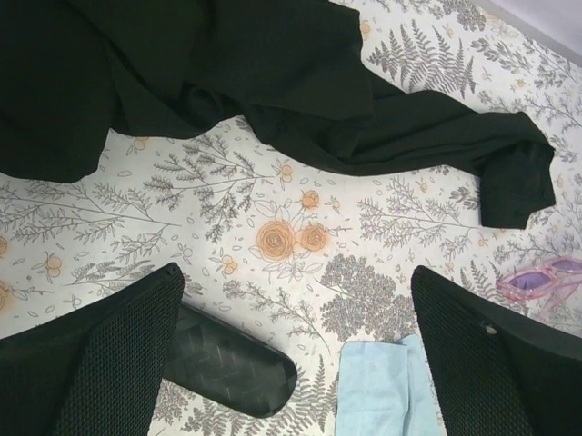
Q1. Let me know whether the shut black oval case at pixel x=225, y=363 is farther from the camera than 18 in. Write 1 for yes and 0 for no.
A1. 0

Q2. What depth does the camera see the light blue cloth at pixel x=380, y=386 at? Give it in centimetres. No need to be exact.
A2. 41 cm

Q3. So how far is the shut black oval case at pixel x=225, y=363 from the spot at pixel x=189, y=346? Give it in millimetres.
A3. 34 mm

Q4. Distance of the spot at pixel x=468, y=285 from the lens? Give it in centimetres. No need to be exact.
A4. 46 cm

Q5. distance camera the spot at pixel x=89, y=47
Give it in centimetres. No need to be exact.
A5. 27 cm

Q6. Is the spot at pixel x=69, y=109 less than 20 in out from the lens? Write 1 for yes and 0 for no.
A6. 1

